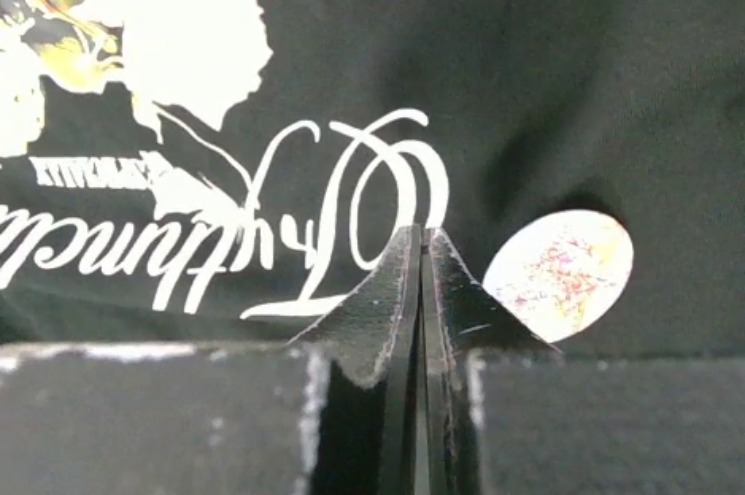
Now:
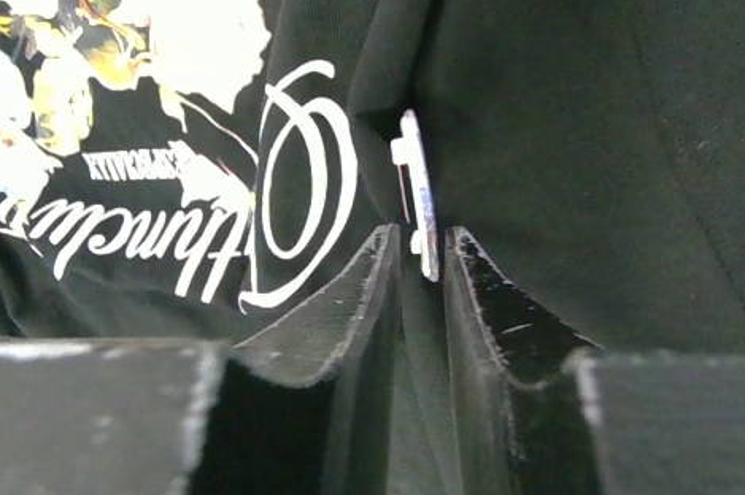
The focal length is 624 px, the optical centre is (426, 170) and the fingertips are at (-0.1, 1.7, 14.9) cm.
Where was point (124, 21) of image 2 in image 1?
[91, 19]
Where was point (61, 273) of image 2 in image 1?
[3, 288]
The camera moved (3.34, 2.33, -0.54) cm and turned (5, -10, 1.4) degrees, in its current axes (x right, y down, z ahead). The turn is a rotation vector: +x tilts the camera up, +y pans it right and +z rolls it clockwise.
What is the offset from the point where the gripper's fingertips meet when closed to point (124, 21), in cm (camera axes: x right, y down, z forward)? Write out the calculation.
Same point in image 1: (91, 19)
Lens distortion: small
Corrected for the turn = (91, 19) rotated by (-5, 10, -1.4) degrees = (222, 91)
Parallax in x = 222 - 124 = 98 px
Pixels from centre = 222 - 426 = -204 px
Depth = (focal length * move right - pixels from centre * move ahead) / parallax = (624 * 3.34 - (-204) * (-0.54)) / 98 = (2084.16 - 110.16) / 98 = 1974 / 98 = 20.1 cm
Right of the camera = (x - centre x) * depth / focal length = (124 - 426) * 20.1 / 624 = -9.7 cm
Down from the camera = (y - centre y) * depth / focal length = (21 - 170) * 20.1 / 624 = -4.8 cm
From the fingertips = (right, down, depth) - fingertips = (-9.7, -4.8, 20.1) - (-0.1, 1.7, 14.9) = (-9.6, -6.5, 5.2) cm
Between the fingers? no
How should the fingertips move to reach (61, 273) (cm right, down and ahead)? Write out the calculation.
Same point in image 1: (3, 288)
Lens distortion: small
Corrected for the turn = (3, 288) rotated by (-5, 10, -1.4) degrees = (143, 340)
Parallax in x = 143 - 61 = 82 px
Pixels from centre = 143 - 426 = -283 px
Depth = (focal length * move right - pixels from centre * move ahead) / parallax = (624 * 3.34 - (-283) * (-0.54)) / 82 = (2084.16 - 152.82) / 82 = 1931.34 / 82 = 23.6 cm
Right of the camera: about -14.0 cm
Down from the camera: about 4.0 cm
From the fingertips = (right, down, depth) - fingertips = (-14.0, 4.0, 23.6) - (-0.1, 1.7, 14.9) = (-13.9, 2.3, 8.7) cm
Between the fingers? no
